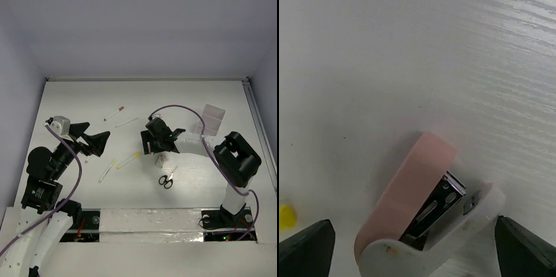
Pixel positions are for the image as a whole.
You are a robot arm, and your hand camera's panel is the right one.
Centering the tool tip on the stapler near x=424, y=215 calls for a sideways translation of 0.5 cm right.
